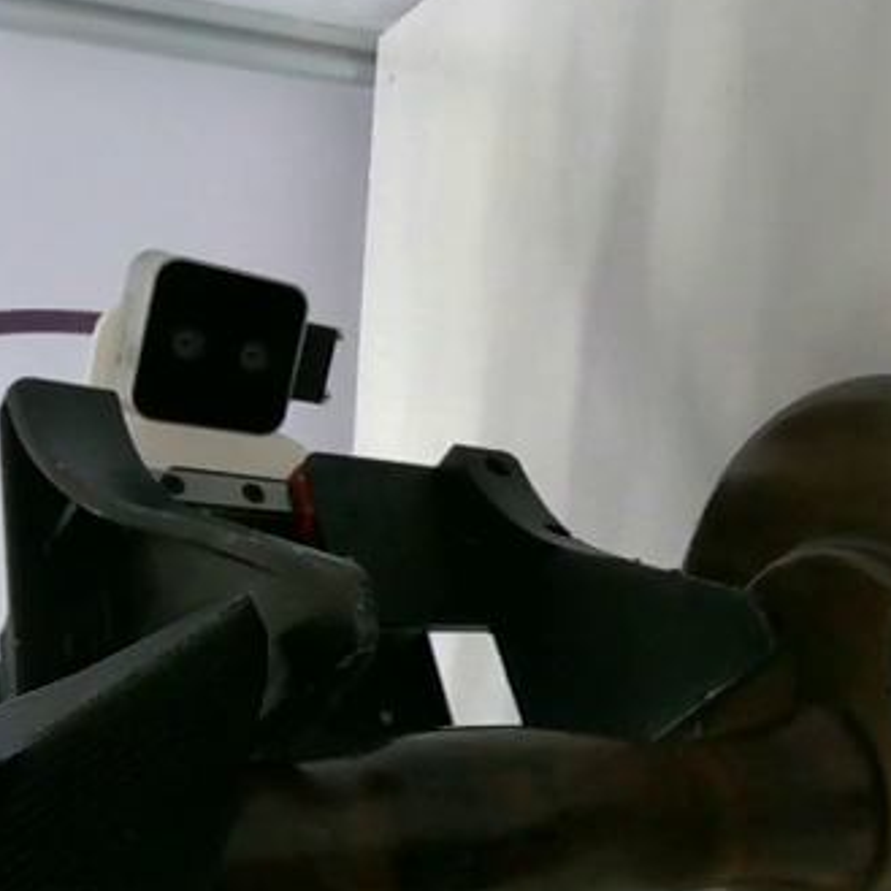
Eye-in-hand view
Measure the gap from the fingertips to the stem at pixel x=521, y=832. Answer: 38 mm
